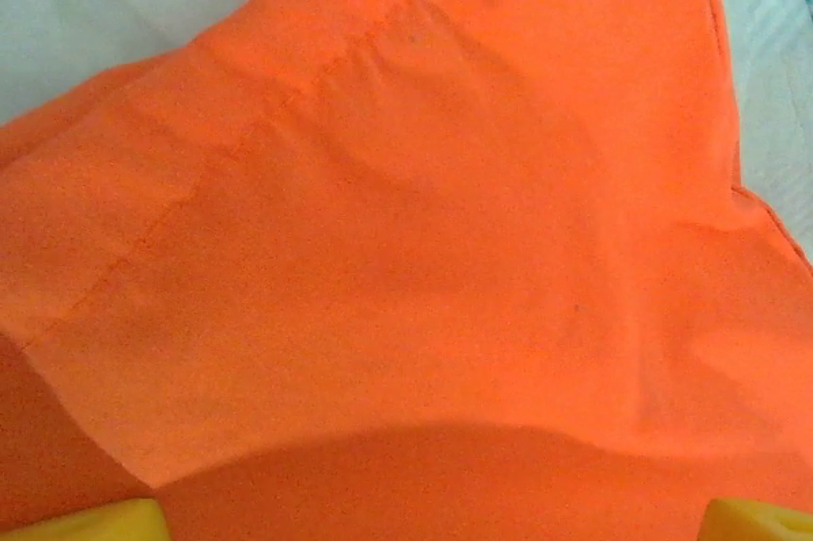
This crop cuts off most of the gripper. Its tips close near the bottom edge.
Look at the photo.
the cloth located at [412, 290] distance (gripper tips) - 5.3 cm
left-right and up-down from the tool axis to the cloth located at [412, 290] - 0.4 cm left, 2.6 cm up
